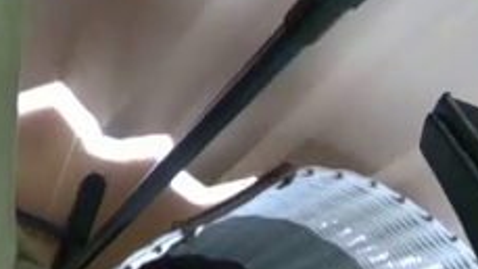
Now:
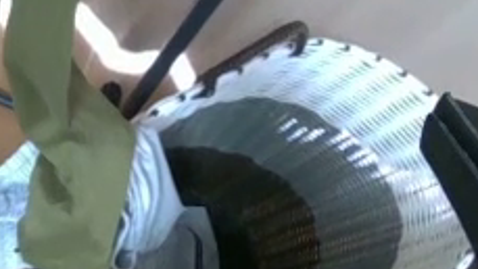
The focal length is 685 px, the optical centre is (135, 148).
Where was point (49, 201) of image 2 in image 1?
out of view
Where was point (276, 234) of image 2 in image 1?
out of view
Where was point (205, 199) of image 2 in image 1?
out of view
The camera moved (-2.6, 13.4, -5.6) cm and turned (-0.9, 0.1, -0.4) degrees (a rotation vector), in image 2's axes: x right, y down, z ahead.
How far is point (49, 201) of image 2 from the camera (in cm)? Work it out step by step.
Match in image 1: out of view, so can't triangulate
Depth ≈ 56.1 cm
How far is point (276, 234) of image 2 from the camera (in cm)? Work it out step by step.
Match in image 1: out of view, so can't triangulate
Depth ≈ 110.3 cm
